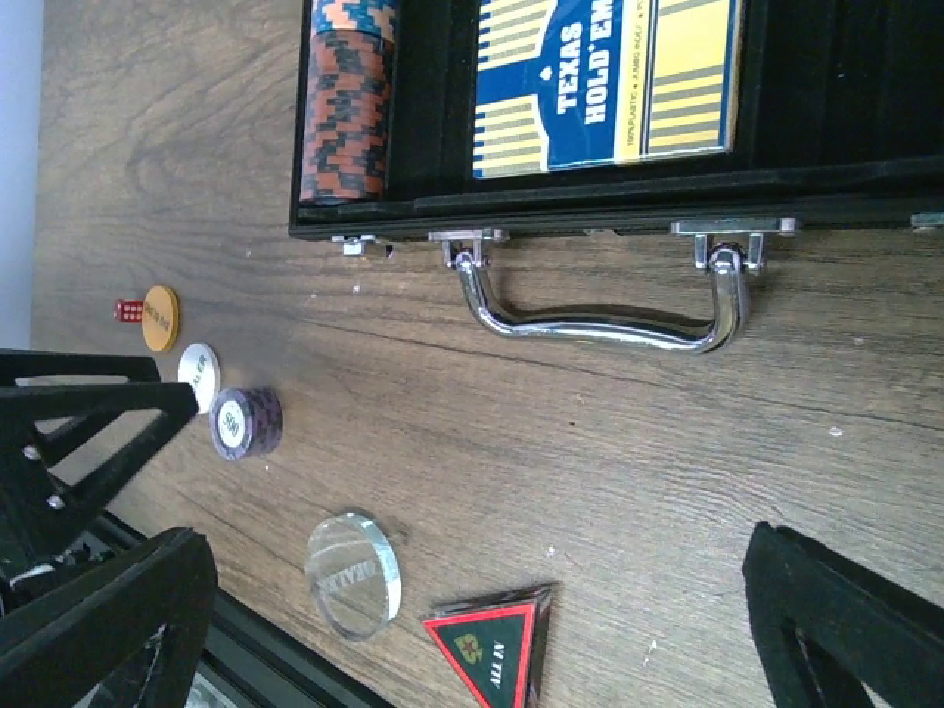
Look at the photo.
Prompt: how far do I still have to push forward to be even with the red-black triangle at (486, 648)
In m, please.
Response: Around 0.089 m.

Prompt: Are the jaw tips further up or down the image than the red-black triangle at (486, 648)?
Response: Up.

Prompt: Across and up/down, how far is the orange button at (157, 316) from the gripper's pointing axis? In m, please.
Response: Left: 0.231 m, down: 0.078 m.

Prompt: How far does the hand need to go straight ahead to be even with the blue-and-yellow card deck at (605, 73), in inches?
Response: Around 5.2 in.

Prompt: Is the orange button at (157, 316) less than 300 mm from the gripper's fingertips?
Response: No.

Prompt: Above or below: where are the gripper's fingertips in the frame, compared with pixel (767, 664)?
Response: Above.

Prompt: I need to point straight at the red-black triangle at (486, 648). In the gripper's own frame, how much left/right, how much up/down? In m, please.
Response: Right: 0.004 m, down: 0.137 m.

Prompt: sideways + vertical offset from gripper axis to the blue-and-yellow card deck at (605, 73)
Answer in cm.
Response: Right: 4.0 cm, up: 7.5 cm.

